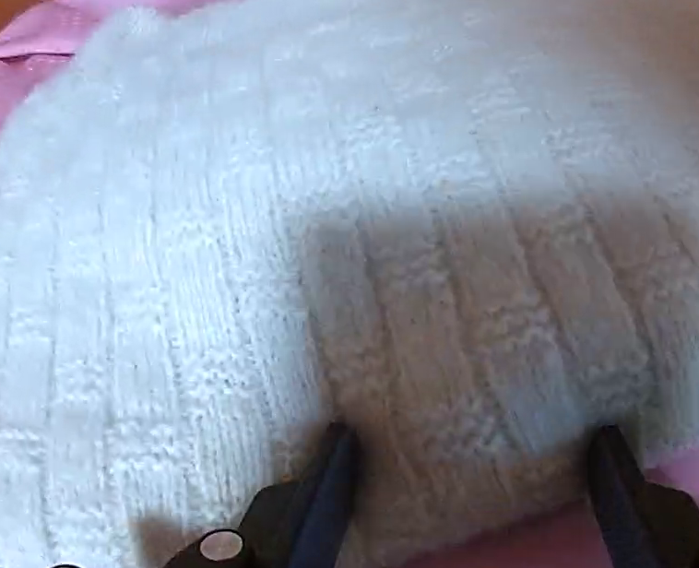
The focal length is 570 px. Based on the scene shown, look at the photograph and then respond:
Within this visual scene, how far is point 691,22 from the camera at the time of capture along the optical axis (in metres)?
0.18

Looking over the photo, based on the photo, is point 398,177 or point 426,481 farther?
point 398,177

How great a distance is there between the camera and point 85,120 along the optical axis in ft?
0.65

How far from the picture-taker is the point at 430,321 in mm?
123

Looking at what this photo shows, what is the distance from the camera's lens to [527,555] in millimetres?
112

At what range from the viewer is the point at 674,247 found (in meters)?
0.12

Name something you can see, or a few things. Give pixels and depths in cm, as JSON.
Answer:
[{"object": "white knit sweater", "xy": [430, 202], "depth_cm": 13.9}]

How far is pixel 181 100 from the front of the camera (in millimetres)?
189

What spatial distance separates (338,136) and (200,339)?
0.07m

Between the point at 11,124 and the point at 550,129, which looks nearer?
the point at 550,129

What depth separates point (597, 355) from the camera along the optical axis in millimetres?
108

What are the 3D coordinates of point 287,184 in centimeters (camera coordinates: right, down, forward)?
(-1.7, -2.6, 14.9)

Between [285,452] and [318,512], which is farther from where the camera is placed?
[285,452]

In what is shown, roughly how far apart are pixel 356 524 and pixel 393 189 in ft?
0.27

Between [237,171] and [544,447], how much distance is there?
10.8 centimetres

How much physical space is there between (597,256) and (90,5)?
431 millimetres

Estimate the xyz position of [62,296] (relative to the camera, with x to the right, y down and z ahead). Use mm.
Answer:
(-83, 3, 147)

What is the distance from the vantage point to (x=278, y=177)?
15.1 cm
